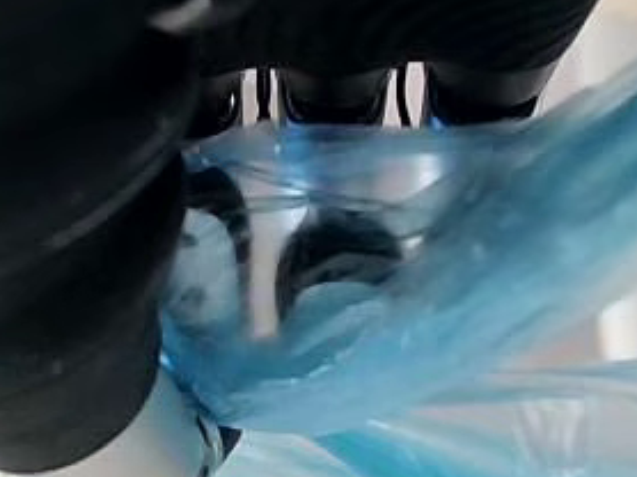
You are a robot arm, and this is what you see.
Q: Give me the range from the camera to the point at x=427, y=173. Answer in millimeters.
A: 106 mm
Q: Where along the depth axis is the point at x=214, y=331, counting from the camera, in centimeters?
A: 11.2 cm
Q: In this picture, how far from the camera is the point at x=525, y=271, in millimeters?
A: 111 mm
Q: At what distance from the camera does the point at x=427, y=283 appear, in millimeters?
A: 112 mm
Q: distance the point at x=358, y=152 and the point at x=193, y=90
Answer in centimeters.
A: 4.7 cm
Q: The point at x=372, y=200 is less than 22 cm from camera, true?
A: yes
